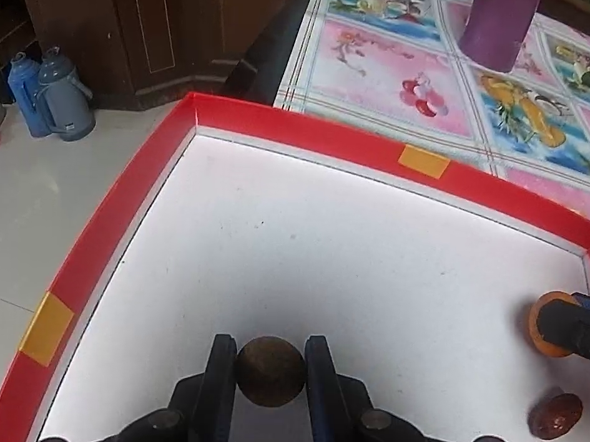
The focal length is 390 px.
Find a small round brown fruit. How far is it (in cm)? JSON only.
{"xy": [268, 366], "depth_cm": 10.9}
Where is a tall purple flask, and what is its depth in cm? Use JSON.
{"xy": [491, 26], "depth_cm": 27.6}
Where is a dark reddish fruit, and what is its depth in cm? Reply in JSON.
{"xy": [553, 417], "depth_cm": 11.8}
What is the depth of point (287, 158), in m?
0.200
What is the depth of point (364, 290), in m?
0.161
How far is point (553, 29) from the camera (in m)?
0.357
